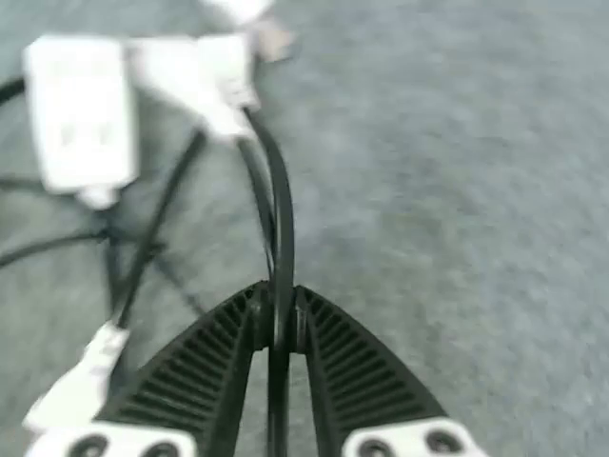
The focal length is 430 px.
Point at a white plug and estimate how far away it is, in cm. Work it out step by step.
Location: (79, 95)
Edges: (69, 36), (97, 207)
Size in the image = √((97 − 69)² + (207 − 36)²) = 173 px
Actual size ≈ 5.9 cm
Depth = focal length × actual size / size in the image = 430 × 5.9 / 173 = 14.7 cm
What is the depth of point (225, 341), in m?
0.103
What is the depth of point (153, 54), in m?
0.155
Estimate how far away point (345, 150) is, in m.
0.203
